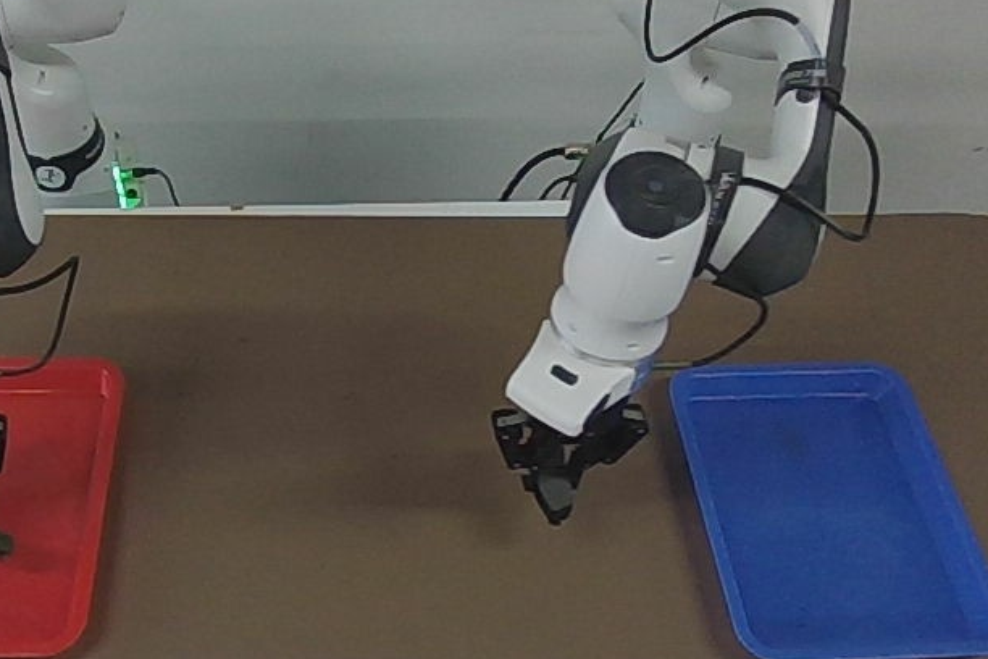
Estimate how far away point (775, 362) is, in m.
1.09
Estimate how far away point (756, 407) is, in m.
1.08
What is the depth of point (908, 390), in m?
1.07
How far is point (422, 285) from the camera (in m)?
1.18
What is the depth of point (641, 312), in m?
0.69
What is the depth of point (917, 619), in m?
0.94
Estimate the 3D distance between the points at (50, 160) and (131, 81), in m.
0.61
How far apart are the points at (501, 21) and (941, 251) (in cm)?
85.7
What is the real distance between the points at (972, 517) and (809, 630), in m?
0.22
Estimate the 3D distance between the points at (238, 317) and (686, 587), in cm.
56.7
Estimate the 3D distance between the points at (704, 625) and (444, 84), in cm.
122.8
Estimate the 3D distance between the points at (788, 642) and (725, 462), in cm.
20.0
